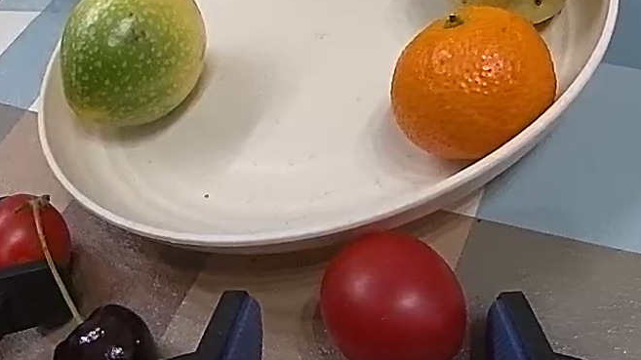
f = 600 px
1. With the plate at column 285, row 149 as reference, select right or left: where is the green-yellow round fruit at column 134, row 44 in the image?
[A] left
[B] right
A
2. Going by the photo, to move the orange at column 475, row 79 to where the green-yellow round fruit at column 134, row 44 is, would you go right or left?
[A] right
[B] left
B
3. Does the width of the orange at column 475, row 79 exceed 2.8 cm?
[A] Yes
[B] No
A
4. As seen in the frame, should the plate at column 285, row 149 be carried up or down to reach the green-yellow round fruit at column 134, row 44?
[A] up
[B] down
A
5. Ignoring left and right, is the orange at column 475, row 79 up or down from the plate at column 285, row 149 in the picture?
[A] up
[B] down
A
